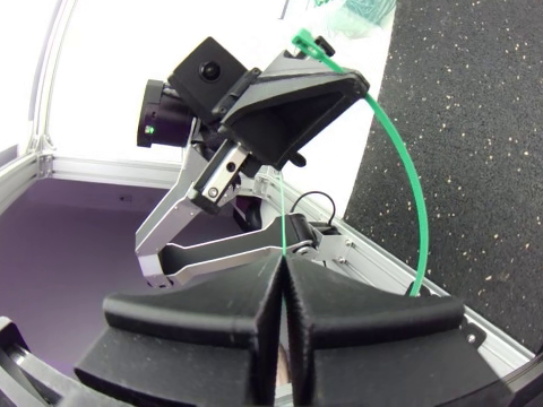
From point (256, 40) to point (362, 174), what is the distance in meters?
0.531

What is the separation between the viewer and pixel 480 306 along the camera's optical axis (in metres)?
0.258

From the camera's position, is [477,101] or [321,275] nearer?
[321,275]

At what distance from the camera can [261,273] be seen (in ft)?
0.267

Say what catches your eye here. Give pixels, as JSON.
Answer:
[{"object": "thin strap", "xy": [283, 227]}]

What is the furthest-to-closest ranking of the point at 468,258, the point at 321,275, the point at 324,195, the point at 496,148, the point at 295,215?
1. the point at 324,195
2. the point at 295,215
3. the point at 468,258
4. the point at 496,148
5. the point at 321,275

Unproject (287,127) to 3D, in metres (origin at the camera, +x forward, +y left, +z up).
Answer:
(0.152, -0.010, 0.047)

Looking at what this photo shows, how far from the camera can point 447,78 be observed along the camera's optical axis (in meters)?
0.315

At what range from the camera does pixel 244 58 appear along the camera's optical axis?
0.687 metres

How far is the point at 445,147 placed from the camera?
332mm

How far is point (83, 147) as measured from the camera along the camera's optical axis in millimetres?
589

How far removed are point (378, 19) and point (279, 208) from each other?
22.44 inches

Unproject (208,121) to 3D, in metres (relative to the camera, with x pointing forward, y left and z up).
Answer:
(0.183, 0.048, 0.061)

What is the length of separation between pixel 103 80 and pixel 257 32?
481mm

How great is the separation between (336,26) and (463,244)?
520 mm

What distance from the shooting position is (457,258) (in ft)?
1.001

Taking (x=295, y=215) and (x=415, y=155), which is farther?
(x=295, y=215)

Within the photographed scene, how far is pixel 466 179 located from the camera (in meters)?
0.299
